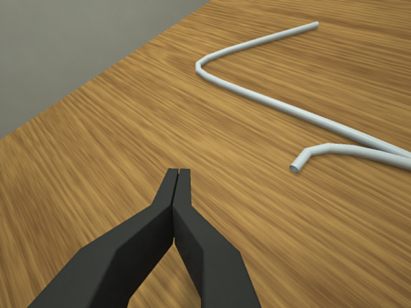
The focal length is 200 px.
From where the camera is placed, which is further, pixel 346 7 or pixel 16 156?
pixel 346 7

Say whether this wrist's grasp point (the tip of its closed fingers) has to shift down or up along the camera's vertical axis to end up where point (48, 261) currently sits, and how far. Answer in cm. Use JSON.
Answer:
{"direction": "down", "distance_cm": 5.8}

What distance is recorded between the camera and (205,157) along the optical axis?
157 mm

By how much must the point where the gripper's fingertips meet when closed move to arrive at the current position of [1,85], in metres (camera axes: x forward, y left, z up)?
(0.311, 0.410, 0.158)

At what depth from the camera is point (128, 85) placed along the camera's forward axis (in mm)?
228

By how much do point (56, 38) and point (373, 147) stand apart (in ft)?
1.930

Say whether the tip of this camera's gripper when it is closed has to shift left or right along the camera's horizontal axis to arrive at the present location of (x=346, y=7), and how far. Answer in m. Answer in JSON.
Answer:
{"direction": "right", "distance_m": 0.187}

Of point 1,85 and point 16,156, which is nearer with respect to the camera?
point 16,156

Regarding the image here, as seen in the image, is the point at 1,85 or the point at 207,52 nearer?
the point at 207,52

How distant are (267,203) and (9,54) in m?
0.556

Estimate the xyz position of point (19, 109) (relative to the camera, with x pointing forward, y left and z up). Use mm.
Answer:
(446, 425, 101)

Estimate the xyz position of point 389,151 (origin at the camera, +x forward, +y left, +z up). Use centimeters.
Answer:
(13.0, -12.2, 0.1)

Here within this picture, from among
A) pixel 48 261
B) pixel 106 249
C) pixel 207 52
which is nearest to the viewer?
pixel 106 249

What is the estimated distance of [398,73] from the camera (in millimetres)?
171

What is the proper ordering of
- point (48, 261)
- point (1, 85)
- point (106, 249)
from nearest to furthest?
point (106, 249)
point (48, 261)
point (1, 85)

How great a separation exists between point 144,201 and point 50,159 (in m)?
0.113

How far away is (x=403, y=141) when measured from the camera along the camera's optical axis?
137mm

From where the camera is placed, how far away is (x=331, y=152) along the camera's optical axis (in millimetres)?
138

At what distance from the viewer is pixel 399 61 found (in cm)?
17.8

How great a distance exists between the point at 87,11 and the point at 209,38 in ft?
1.232

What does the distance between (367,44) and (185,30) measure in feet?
0.721

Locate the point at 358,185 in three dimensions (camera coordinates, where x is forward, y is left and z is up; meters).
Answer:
(0.126, -0.099, -0.021)

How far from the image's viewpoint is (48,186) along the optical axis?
16.8cm

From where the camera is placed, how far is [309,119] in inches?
6.09

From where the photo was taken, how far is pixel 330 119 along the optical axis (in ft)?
0.516

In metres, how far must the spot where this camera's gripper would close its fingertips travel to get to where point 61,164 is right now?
0.146

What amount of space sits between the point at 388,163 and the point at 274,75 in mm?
121
